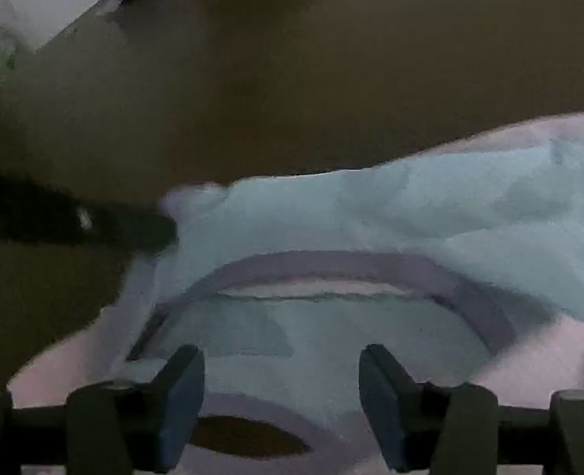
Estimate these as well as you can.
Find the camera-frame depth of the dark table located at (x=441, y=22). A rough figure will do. 38 centimetres
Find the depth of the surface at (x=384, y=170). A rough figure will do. 27 centimetres
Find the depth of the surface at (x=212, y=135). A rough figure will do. 40 centimetres
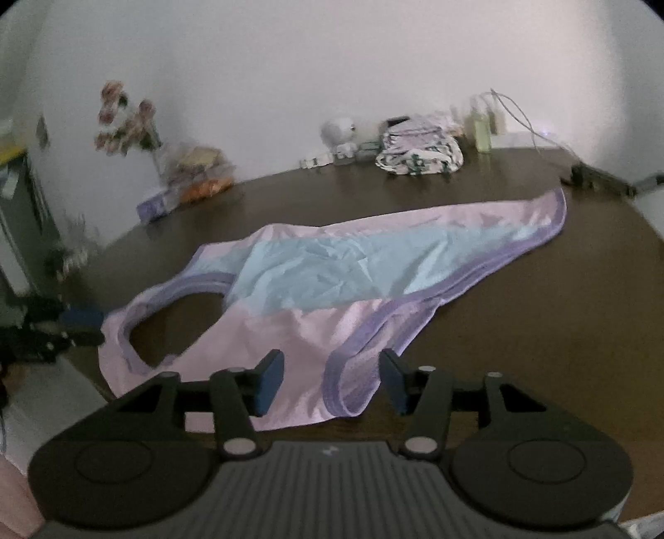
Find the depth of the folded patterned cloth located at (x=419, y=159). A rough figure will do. 50 centimetres
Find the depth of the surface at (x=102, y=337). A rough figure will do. 28 centimetres
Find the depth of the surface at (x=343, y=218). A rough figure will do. 43 centimetres
